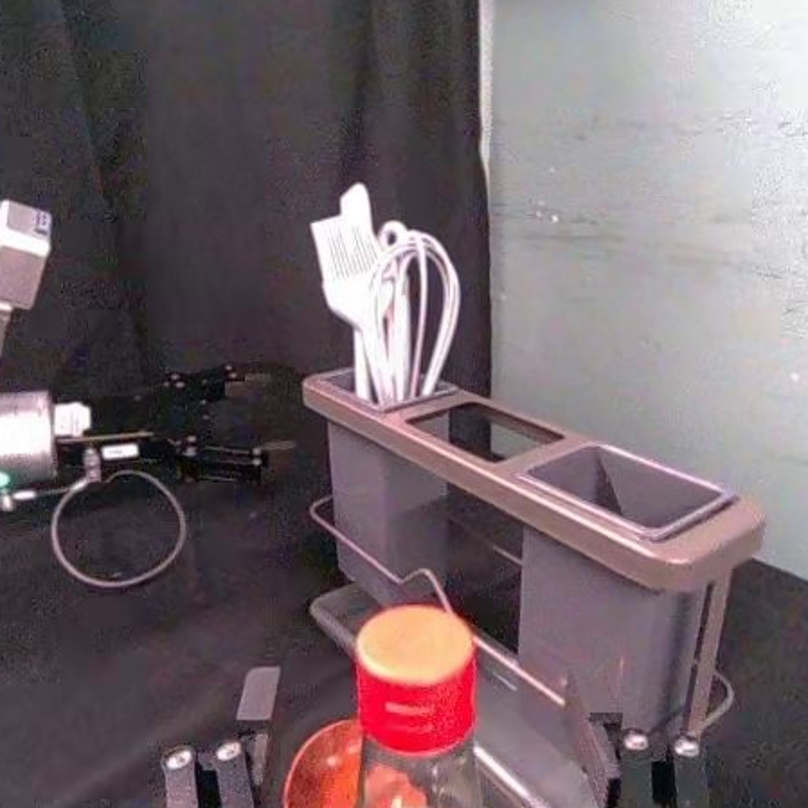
* **the bottle cap near (416, 648) - width (mm):** 28
* **the bottle cap near (416, 648) camera depth (mm):** 170
